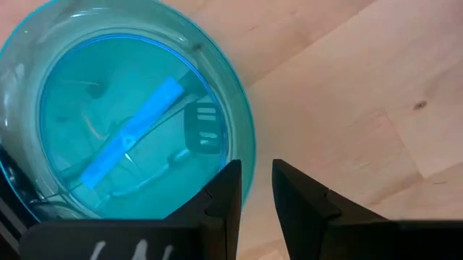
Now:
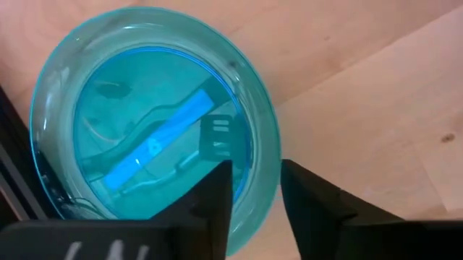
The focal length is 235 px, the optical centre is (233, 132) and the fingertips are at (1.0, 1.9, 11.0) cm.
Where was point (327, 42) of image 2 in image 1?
[294, 16]
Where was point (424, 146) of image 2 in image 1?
[398, 115]
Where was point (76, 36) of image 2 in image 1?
[24, 29]
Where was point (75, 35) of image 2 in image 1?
[23, 28]
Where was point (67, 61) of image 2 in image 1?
[20, 57]
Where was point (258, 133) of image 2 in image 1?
[231, 118]
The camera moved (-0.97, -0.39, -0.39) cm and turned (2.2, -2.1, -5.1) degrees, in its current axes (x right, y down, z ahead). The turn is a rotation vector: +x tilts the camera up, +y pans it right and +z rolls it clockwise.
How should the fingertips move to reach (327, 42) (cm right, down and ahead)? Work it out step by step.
In image 1: (294, 16)
Lens distortion: small
Without the rotation = (294, 16) rotated by (-2.2, 2.1, 5.1) degrees = (312, 32)
Disparity in x = 312 - 327 = -15 px
Pixels from centre = 312 - 233 = 79 px
Depth = (focal length · move right - pixels from centre · move ahead) / disparity = (235 · (-0.97) - 79 · (-0.39)) / (-15) = (-227.95 - (-30.81)) / (-15) = -197.14 / (-15) = 13.1 cm
Right of the camera = (x - centre x) · depth / focal length = (327 - 233) · 13.1 / 235 = 5.2 cm
Down from the camera = (y - centre y) · depth / focal length = (42 - 132) · 13.1 / 235 = -5.0 cm
Offset = (right, down, depth) - fingertips = (5.2, -5.0, 13.1) - (1.0, 1.9, 11.0) = (4.2, -6.9, 2.1) cm
Would closing now pinch that exact spot? no
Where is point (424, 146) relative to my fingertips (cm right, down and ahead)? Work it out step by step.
In image 1: (398, 115)
Lens distortion: small
Without the rotation = (398, 115) rotated by (-2.2, 2.1, 5.1) degrees = (412, 139)
Disparity in x = 412 - 424 = -12 px
Pixels from centre = 412 - 233 = 179 px
Depth = (focal length · move right - pixels from centre · move ahead) / disparity = (235 · (-0.97) - 179 · (-0.39)) / (-12) = (-227.95 - (-69.81)) / (-12) = -158.14 / (-12) = 13.2 cm
Right of the camera ≈ 10.9 cm
Down from the camera ≈ 0.8 cm
Offset = (right, down, depth) - fingertips = (10.9, 0.8, 13.2) - (1.0, 1.9, 11.0) = (9.9, -1.1, 2.2) cm
Would closing now pinch that exact spot? no
